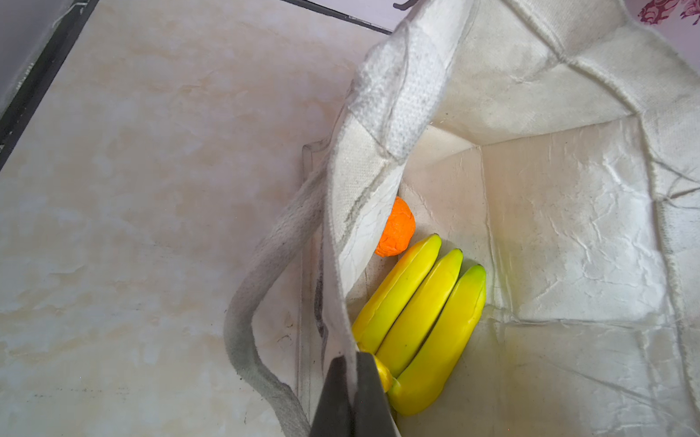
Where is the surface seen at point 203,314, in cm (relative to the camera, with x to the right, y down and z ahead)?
(-14.3, 8.8, 29.4)

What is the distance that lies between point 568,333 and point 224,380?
311 mm

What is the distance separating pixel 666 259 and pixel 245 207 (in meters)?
0.364

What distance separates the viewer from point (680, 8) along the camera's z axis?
1.750 ft

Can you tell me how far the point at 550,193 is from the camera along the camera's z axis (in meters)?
0.254

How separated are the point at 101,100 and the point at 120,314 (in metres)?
0.230

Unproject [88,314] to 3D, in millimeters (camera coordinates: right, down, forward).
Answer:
(-233, 79, 268)

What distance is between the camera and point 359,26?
0.508m

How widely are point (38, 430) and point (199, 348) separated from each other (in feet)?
0.388

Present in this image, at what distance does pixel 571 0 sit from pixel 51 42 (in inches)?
22.39

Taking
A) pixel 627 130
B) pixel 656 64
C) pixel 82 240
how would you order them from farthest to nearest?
pixel 82 240 → pixel 627 130 → pixel 656 64

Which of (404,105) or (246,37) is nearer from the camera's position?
(404,105)

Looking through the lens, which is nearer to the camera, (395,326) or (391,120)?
(391,120)

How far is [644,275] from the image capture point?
0.217m

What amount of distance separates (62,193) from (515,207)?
1.475ft

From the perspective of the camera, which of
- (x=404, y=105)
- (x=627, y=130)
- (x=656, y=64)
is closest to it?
(x=404, y=105)

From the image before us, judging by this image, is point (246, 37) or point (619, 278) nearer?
point (619, 278)

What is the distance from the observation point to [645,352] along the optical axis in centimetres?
22.5

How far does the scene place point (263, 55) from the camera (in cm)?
42.6

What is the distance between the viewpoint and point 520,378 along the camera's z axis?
10.84 inches

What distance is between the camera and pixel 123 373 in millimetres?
262

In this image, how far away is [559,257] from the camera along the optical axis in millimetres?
264

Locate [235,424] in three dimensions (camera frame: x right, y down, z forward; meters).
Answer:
(-0.103, 0.173, 0.274)
